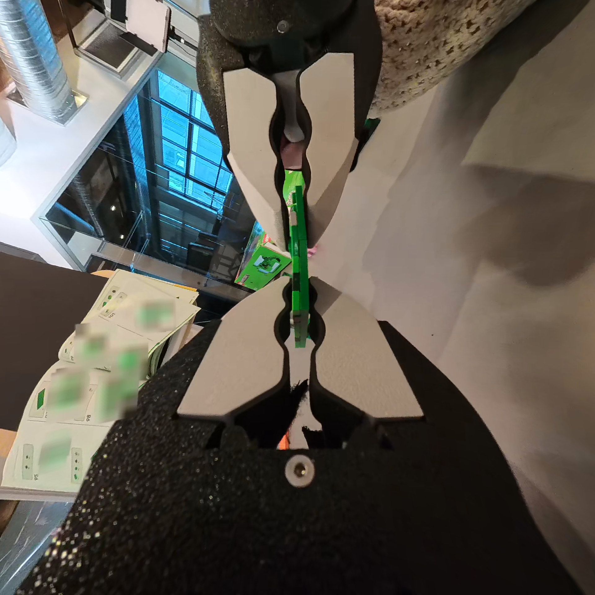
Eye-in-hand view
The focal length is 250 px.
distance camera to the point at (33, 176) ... 7.5 feet
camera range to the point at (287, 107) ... 0.5 feet
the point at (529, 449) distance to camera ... 0.4 feet
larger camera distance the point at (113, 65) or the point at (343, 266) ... the point at (113, 65)
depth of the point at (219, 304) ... 13.6 feet
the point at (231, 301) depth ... 13.6 feet
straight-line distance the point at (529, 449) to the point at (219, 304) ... 14.0 feet
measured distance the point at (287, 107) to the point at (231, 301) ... 13.6 feet
